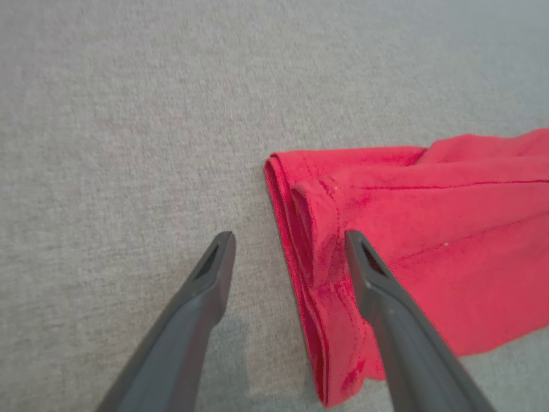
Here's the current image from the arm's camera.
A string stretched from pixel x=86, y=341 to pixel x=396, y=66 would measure 25 centimeters.
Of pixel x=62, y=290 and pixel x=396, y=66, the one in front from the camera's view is pixel x=62, y=290.
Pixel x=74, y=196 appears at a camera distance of 12 centimeters.
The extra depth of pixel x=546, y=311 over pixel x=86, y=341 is 5 centimeters.
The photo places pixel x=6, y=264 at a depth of 11 centimeters.
